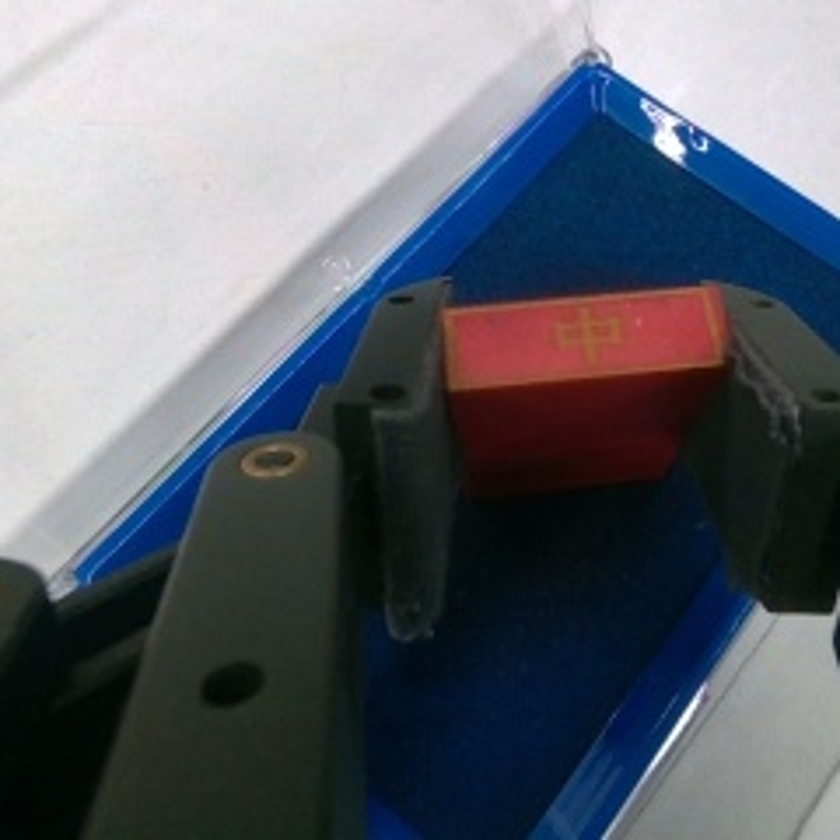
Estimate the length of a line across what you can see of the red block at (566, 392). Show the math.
Actual size ≈ 3.1 cm
Edges: (450, 403), (719, 379)
Size in the image = sqrt((719 - 450)^2 + (403 - 379)^2) = 270 px
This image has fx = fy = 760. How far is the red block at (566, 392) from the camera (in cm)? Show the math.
Distance from the camera = focal length * actual size / size in the image = 760 * 3.1 / 270 = 8.7 cm
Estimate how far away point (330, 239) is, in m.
0.151
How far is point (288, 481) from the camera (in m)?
0.071
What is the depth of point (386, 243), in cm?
15.1
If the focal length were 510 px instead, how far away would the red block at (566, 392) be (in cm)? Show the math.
Distance from the camera = focal length * actual size / size in the image = 510 * 3.1 / 270 = 5.9 cm
